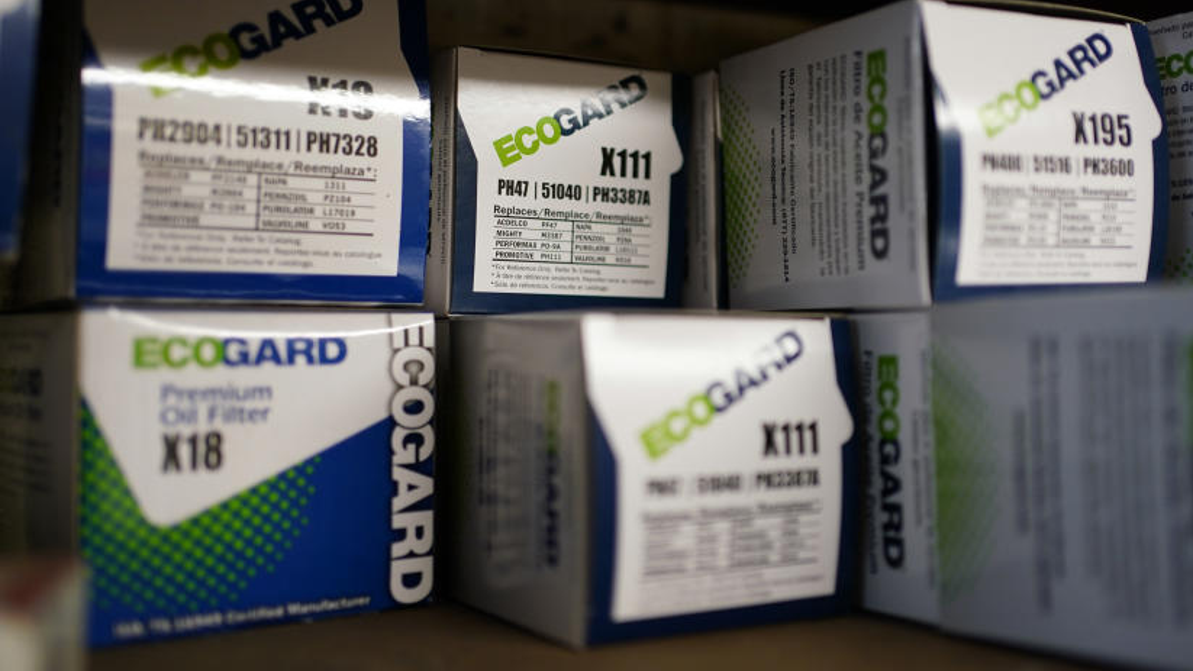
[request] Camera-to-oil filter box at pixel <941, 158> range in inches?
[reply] Looks like 22.8 inches.
